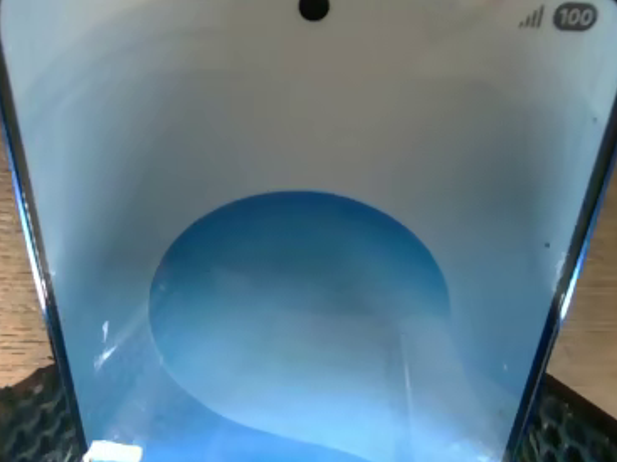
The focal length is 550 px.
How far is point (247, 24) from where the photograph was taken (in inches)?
2.23

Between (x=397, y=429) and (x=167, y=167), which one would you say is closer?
(x=167, y=167)

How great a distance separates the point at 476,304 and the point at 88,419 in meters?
0.06

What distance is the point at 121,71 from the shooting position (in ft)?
0.20

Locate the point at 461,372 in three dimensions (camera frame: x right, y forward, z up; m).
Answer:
(0.023, 0.081, -0.021)

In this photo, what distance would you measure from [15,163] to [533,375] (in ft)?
0.25

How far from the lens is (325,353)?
0.08 m

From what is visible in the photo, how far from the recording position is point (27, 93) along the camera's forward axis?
0.06m

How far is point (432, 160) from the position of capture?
0.07 metres

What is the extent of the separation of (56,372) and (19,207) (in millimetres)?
48

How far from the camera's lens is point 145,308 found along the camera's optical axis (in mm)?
76

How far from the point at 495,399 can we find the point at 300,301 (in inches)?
1.38

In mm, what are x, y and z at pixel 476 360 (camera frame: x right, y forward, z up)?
(24, 80, -19)

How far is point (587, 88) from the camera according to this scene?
5.9cm

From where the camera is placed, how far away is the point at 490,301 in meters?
0.07

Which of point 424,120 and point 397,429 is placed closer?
point 424,120

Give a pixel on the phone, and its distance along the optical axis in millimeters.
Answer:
[308, 205], 68 millimeters
